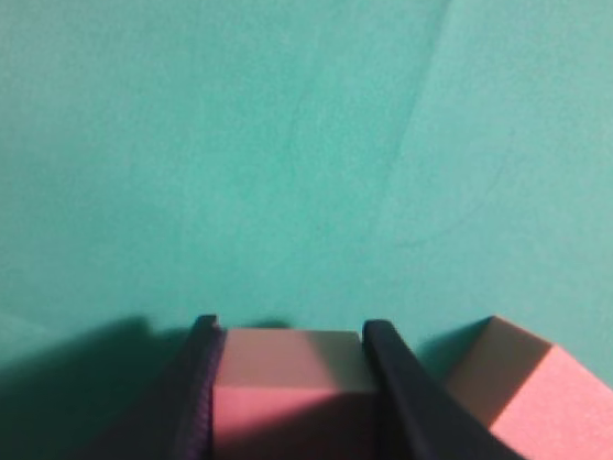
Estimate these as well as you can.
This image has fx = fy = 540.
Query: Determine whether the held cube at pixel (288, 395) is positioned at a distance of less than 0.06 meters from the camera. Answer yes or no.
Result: no
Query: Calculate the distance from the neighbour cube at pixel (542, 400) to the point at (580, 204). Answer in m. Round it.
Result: That's roughly 0.06 meters.
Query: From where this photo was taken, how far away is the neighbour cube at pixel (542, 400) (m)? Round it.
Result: Somewhere near 0.13 meters.
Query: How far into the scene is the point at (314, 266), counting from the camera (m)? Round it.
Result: Roughly 0.15 meters from the viewpoint.
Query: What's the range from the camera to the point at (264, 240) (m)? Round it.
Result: Looks like 0.15 meters.
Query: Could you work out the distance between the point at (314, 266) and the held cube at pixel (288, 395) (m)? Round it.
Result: Approximately 0.06 meters.
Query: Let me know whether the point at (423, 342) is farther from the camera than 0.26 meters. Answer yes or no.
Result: no
